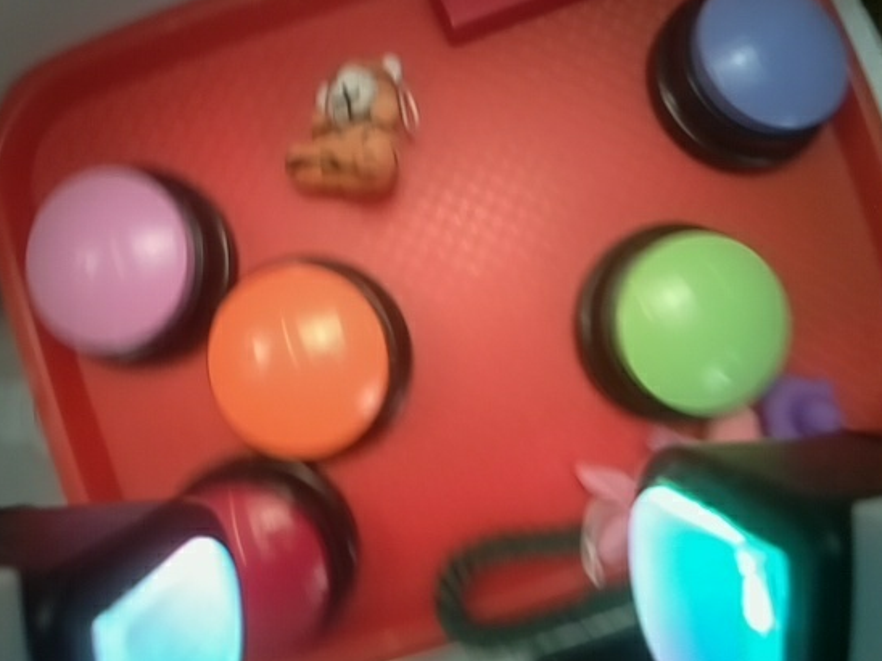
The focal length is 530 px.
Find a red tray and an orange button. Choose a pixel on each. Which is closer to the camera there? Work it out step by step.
Red tray: at (539, 158), depth ≈ 23.8 cm
Orange button: at (300, 365), depth ≈ 20.5 cm
Compare the depths: 20.5 < 23.8
Closer: orange button
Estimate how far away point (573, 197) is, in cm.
23.8
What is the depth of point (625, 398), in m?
0.223
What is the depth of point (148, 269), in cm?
21.2
